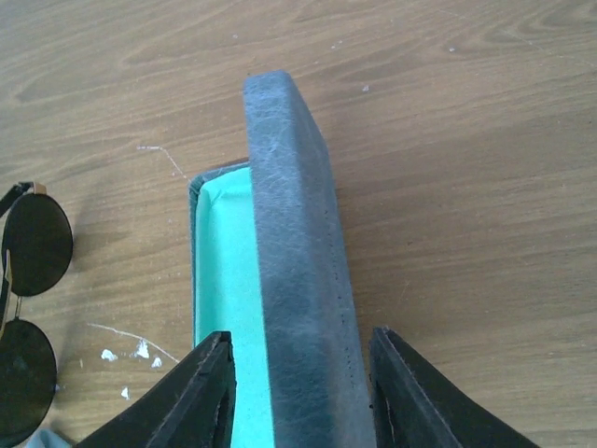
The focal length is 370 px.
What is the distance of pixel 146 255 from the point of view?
224 millimetres

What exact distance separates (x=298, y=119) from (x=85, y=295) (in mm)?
186

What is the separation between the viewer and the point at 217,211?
211 mm

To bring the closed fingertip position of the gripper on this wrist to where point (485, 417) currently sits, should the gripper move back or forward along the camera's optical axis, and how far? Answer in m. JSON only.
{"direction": "back", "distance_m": 0.041}

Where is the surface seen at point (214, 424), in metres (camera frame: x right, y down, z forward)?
(-0.020, 0.046, 0.084)

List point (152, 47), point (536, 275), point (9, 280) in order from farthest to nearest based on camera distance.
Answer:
point (152, 47) > point (9, 280) > point (536, 275)

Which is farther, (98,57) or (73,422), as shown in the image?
(98,57)

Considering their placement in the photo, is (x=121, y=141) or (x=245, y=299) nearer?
(x=245, y=299)

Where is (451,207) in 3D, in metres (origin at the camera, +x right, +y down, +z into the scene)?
(0.075, -0.009, 0.181)

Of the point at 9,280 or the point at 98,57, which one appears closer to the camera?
the point at 9,280

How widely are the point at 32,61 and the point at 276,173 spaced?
1.061 ft

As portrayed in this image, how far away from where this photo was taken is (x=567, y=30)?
0.19m

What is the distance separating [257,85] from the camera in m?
0.13

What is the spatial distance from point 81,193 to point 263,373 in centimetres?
18.2

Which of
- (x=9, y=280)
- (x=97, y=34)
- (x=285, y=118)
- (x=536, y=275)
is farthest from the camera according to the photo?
(x=97, y=34)

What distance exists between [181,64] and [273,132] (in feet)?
0.59

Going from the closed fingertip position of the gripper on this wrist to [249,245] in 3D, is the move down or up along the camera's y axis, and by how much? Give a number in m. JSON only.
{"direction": "up", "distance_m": 0.022}

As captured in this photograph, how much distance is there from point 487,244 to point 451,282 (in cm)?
2.5

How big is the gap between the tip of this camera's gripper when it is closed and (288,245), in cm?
3.0

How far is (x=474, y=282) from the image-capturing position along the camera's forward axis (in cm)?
16.9

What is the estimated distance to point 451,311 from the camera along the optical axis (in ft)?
0.55

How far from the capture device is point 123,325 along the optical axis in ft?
0.70

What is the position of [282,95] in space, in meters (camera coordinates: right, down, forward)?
(-0.006, -0.045, 0.127)

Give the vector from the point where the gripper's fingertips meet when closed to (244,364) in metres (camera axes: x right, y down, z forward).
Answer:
(-0.028, 0.036, 0.085)

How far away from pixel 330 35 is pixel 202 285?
0.567ft

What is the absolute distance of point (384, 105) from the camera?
207 mm

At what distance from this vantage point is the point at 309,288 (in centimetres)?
10.2
